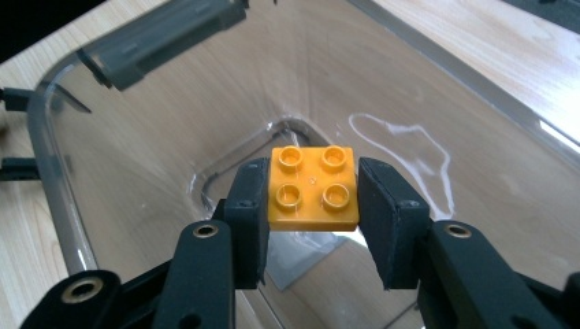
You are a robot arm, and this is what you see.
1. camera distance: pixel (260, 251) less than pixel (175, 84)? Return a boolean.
True
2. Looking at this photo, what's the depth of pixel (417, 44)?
12.8 centimeters from the camera.
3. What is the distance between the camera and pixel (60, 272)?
Depth: 23.7 centimeters.
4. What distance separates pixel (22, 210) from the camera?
26.6 centimeters.
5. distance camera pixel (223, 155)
It's about 26.3 centimeters away.
